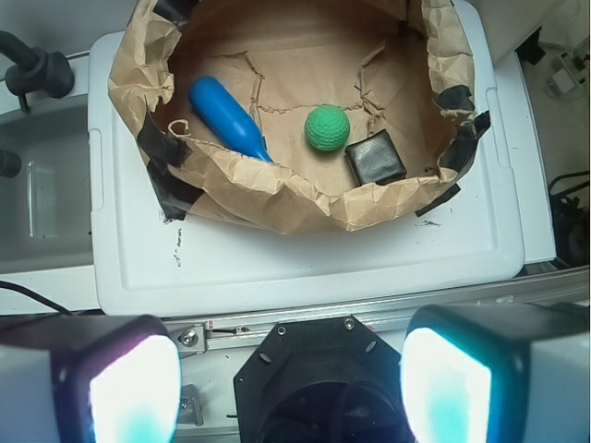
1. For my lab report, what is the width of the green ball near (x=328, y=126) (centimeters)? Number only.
4.0
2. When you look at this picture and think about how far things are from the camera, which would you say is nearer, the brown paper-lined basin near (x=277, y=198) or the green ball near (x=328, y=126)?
brown paper-lined basin
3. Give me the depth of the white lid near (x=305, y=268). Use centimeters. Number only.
28.8
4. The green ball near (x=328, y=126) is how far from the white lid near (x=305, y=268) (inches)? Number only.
5.1
